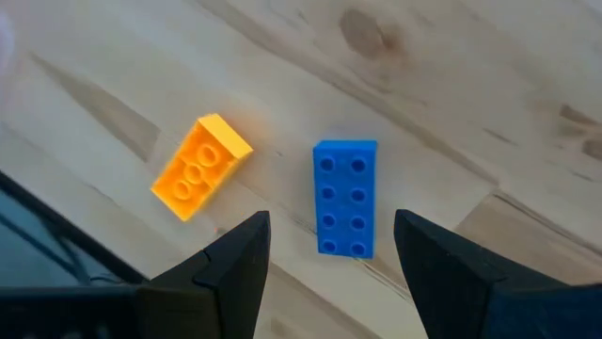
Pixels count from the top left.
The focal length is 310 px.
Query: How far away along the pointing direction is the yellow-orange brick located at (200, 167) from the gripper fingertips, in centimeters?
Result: About 7.0 centimeters.
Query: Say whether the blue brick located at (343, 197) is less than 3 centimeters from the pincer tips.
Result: No.
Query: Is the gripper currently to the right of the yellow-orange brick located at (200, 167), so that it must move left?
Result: Yes.
